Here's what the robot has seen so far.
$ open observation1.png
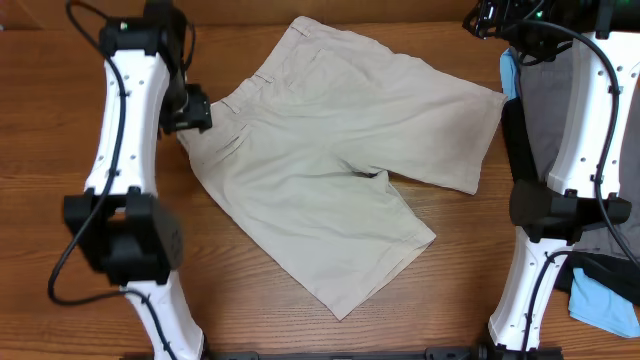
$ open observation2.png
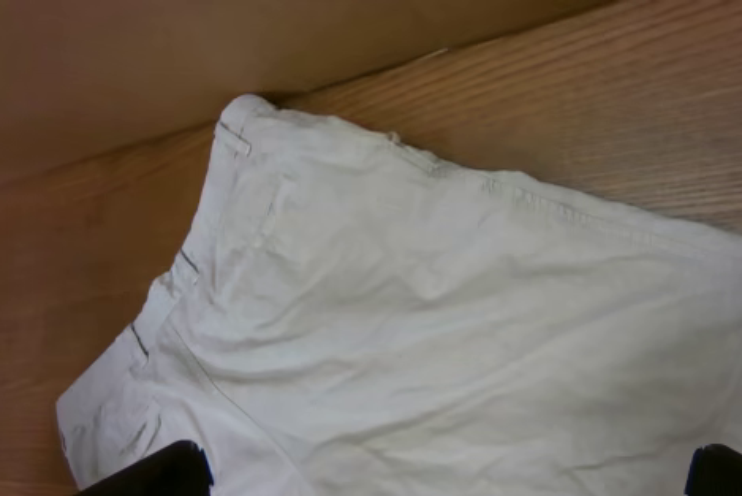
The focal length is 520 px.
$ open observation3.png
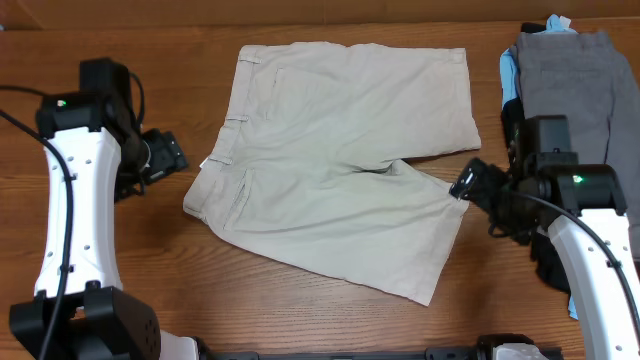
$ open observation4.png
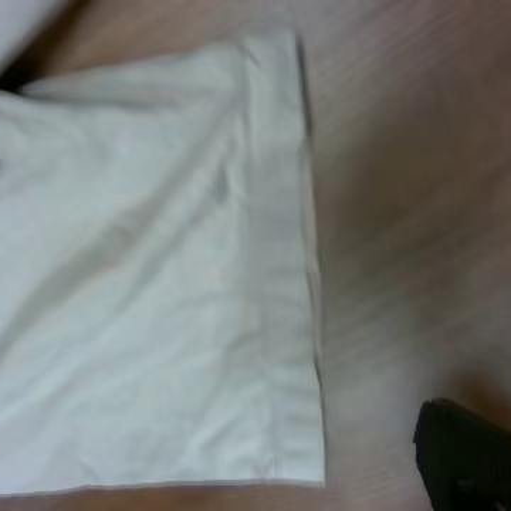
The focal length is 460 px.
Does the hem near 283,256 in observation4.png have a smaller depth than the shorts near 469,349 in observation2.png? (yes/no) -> yes
